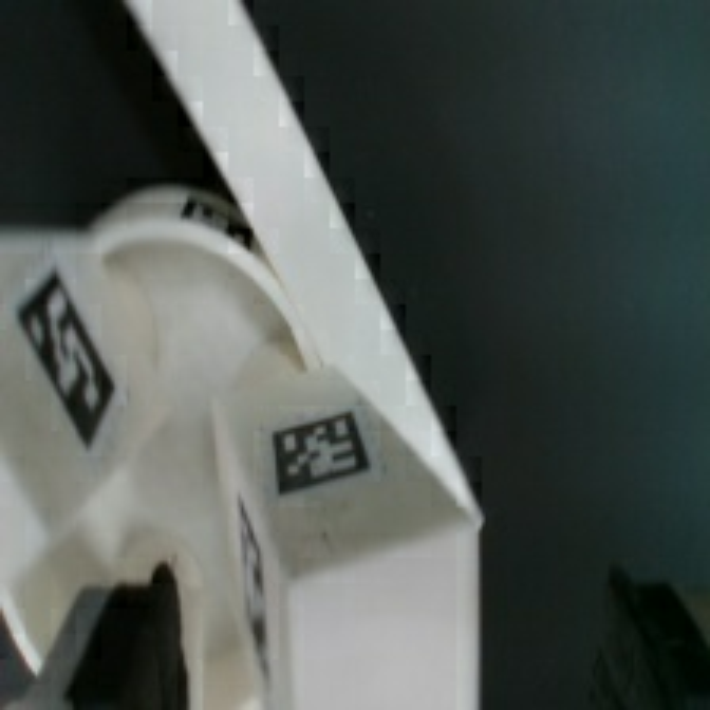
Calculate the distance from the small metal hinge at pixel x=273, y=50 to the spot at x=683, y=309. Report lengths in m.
This image doesn't seem to have a small metal hinge in it.
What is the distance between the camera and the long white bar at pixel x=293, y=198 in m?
The camera is separated from the long white bar at pixel x=293, y=198 by 0.139 m.
